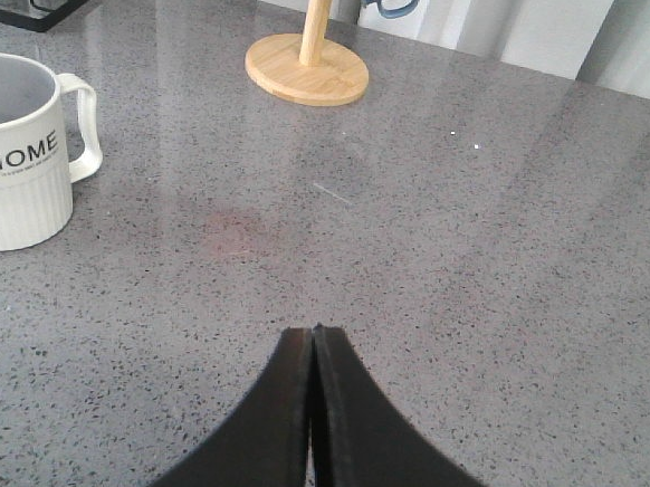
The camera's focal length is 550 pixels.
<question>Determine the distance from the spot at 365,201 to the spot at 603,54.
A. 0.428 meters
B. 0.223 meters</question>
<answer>A</answer>
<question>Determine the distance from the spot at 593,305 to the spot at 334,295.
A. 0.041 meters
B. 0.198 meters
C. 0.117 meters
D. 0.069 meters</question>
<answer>B</answer>
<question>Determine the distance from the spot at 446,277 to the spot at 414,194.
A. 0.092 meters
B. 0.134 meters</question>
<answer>A</answer>
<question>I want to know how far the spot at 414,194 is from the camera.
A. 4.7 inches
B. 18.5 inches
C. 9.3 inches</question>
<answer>B</answer>
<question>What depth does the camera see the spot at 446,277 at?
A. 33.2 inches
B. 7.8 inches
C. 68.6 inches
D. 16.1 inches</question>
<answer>D</answer>
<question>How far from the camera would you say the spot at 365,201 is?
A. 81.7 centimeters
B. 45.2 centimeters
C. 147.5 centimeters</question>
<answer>B</answer>
